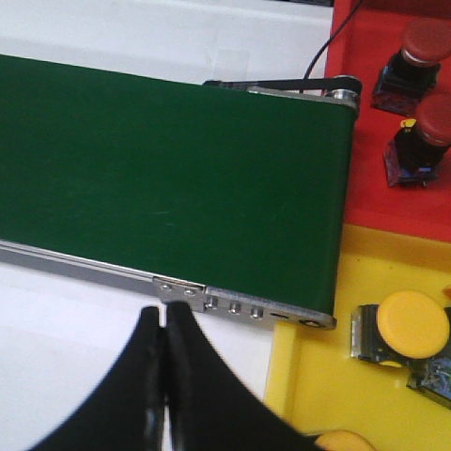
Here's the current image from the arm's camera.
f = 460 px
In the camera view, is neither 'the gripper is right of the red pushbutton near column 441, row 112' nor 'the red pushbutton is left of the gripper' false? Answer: No
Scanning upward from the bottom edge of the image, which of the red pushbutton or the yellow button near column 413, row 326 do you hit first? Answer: The yellow button
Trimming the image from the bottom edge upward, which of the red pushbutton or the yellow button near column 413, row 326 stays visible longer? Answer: The red pushbutton
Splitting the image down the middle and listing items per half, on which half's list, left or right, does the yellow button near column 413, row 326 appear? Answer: Right
